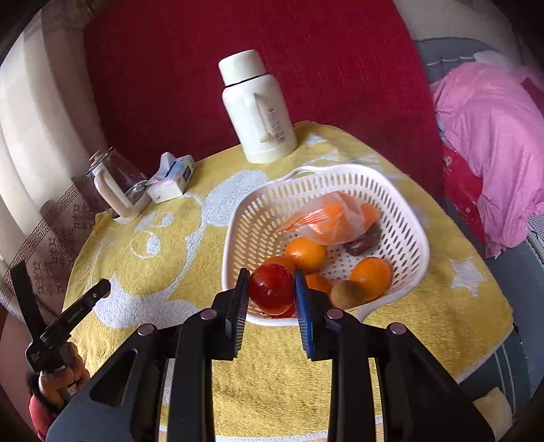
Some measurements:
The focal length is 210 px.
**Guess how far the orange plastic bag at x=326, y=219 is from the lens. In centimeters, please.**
16.7 centimetres

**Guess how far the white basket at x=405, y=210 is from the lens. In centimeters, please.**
15.4 centimetres

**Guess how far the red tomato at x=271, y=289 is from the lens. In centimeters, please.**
10.7 centimetres

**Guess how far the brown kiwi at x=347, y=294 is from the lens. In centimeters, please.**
15.2 centimetres

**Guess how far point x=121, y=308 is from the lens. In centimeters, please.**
26.3 centimetres

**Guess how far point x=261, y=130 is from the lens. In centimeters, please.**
36.0 centimetres

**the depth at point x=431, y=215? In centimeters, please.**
21.7 centimetres

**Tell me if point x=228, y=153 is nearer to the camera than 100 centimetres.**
yes

